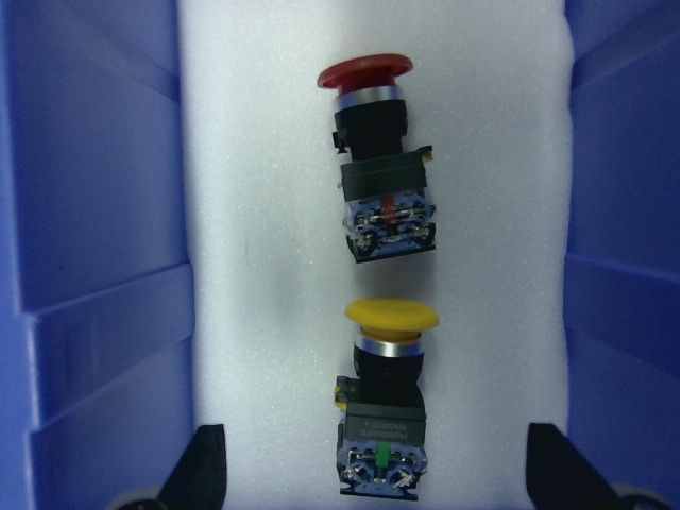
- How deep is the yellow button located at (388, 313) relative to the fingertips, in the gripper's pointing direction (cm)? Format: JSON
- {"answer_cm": 4.1}
